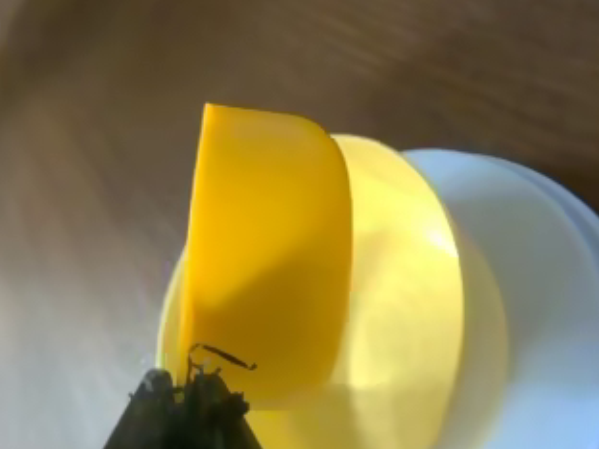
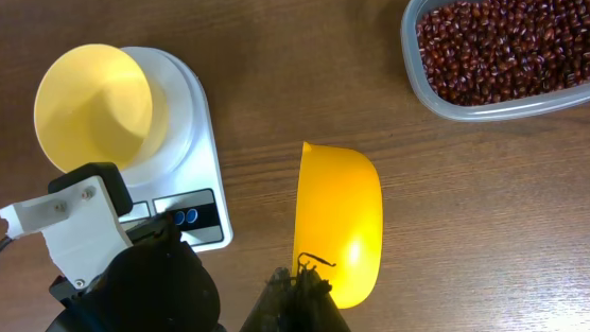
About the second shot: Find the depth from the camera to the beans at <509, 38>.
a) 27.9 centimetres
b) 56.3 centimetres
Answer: a
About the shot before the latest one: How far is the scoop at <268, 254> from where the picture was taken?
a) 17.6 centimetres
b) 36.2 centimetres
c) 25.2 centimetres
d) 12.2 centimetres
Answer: d
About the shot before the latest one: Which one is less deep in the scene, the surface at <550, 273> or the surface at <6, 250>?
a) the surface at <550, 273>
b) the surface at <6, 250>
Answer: a
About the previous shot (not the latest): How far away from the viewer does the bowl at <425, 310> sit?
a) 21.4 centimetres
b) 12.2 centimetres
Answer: a
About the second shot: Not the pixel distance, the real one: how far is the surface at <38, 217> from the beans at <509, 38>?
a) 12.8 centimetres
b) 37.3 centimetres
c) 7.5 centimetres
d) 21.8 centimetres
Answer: b
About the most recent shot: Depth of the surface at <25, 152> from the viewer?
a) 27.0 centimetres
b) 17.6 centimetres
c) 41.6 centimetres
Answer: c
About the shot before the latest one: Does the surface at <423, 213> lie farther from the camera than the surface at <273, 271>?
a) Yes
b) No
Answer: a
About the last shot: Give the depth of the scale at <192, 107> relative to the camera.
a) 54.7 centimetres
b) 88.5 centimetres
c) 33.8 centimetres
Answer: c
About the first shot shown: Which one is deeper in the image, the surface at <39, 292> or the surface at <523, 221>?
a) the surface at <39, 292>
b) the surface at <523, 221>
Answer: a
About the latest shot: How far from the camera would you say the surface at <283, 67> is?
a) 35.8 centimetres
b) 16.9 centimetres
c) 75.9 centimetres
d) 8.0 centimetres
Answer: a
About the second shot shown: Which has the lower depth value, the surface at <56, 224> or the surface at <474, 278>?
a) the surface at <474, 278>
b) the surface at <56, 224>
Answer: b
